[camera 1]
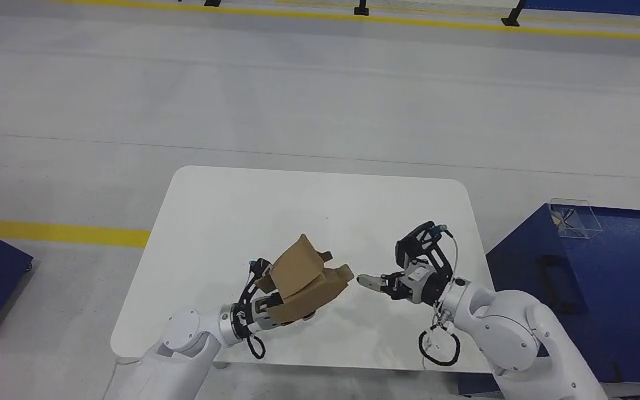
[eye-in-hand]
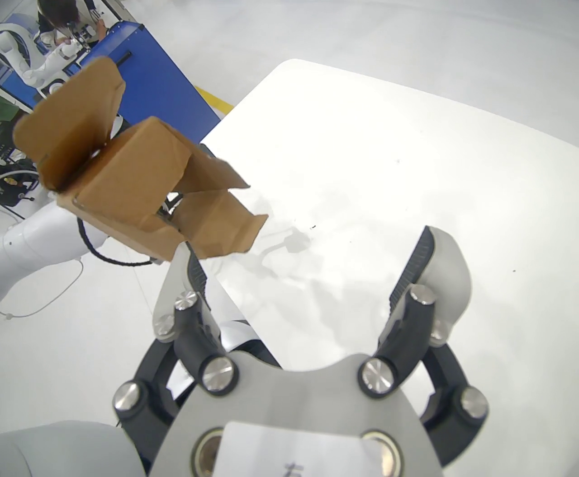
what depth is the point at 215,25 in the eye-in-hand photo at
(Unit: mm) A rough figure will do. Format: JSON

{"result_mm": 2832}

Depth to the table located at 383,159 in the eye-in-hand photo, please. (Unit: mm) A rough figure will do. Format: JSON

{"result_mm": 436}

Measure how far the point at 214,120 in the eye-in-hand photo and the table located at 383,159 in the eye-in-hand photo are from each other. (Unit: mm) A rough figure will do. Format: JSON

{"result_mm": 1396}

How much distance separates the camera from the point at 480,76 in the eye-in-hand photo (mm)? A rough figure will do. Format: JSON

{"result_mm": 1265}

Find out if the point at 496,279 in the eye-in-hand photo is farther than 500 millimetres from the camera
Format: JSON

{"result": false}

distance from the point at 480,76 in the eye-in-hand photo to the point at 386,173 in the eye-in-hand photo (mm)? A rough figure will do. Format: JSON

{"result_mm": 1492}

